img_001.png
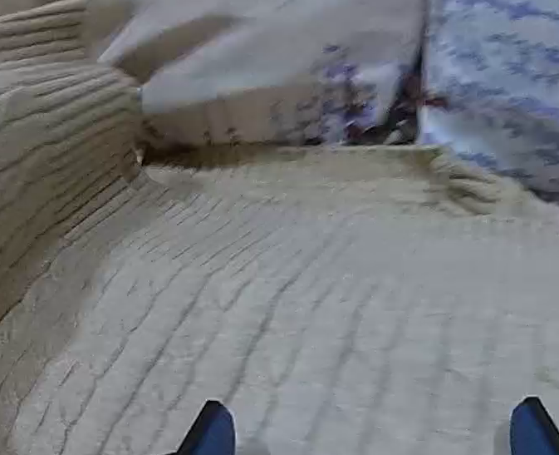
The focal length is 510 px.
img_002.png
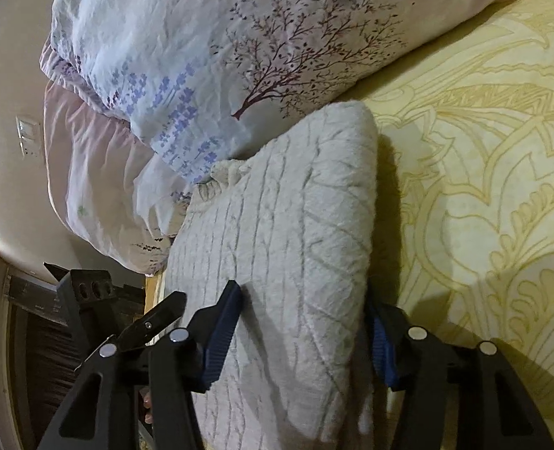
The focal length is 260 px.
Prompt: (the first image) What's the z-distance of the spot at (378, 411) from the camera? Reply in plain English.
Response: The photo places the spot at (378, 411) at a depth of 12.4 centimetres.

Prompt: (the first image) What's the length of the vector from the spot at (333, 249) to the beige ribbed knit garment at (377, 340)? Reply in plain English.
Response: Measured point to point, the spot at (333, 249) and the beige ribbed knit garment at (377, 340) are 5.0 centimetres apart.

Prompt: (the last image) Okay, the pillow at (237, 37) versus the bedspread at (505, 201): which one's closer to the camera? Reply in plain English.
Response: The nearer to the camera, of the pillow at (237, 37) and the bedspread at (505, 201), is the bedspread.

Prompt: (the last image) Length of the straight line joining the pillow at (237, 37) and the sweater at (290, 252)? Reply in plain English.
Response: The real-world distance between the pillow at (237, 37) and the sweater at (290, 252) is approximately 13.2 centimetres.

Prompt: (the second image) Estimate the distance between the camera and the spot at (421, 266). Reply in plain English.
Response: The camera is separated from the spot at (421, 266) by 9.7 centimetres.

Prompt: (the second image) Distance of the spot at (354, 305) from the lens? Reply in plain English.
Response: The distance from the camera to the spot at (354, 305) is 8.4 centimetres.

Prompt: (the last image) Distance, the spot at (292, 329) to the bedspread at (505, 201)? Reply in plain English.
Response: The 3D distance between the spot at (292, 329) and the bedspread at (505, 201) comes to 10.0 centimetres.

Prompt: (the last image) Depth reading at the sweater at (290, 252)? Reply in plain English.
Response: From where the picture was taken, the sweater at (290, 252) is about 10.3 centimetres away.

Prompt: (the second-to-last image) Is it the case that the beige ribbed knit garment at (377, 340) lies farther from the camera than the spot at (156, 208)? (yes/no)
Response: no

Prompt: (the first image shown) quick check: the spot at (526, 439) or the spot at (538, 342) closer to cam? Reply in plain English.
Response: Out of the spot at (526, 439) and the spot at (538, 342), closest to the camera is the spot at (526, 439).

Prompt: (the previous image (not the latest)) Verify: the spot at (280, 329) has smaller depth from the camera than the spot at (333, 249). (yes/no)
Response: yes

